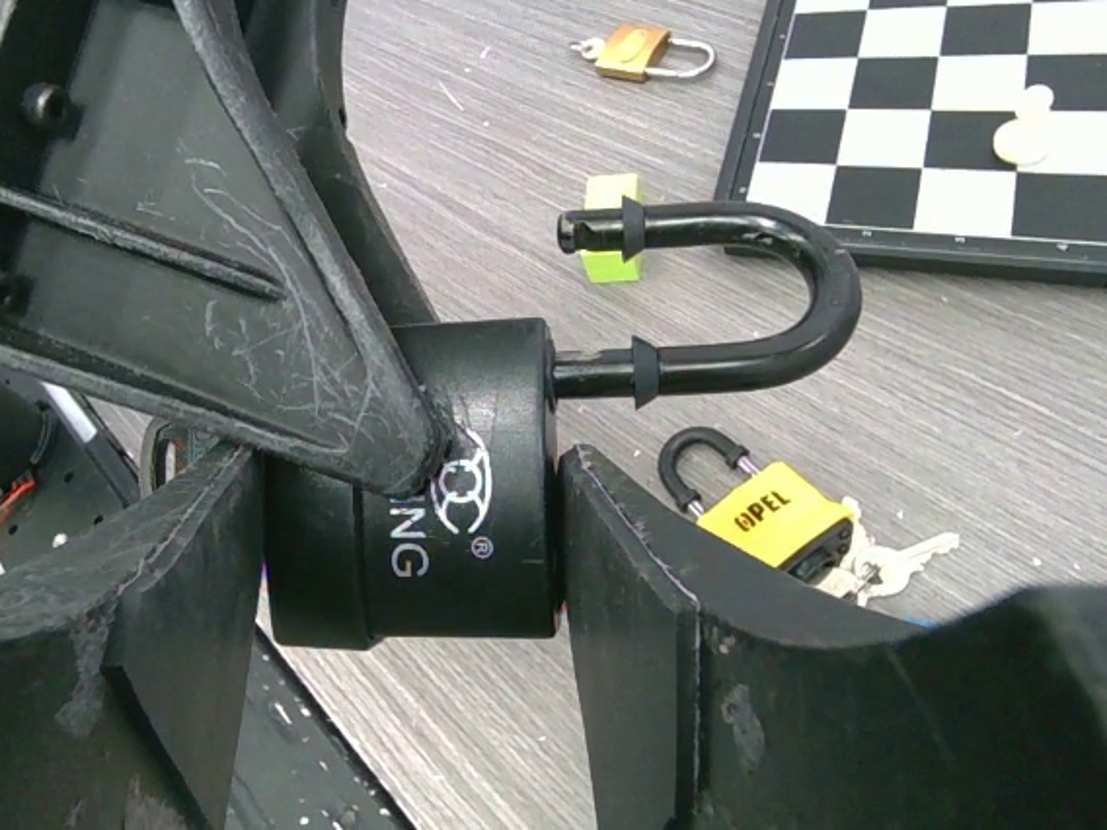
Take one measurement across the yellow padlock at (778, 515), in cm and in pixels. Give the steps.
True span ≈ 8.0 cm
Edges: (663, 452), (846, 553)
Apparent span = √((846 - 663)² + (553 - 452)²) = 209 px
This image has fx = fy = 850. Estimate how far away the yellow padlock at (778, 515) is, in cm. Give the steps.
Depth = focal length × true span / apparent span = 850 × 8.0 / 209 = 32.5 cm
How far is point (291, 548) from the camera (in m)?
0.138
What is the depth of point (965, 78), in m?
0.389
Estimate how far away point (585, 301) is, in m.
0.421
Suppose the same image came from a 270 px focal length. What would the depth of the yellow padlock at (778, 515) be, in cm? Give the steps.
Depth = focal length × true span / apparent span = 270 × 8.0 / 209 = 10.3 cm
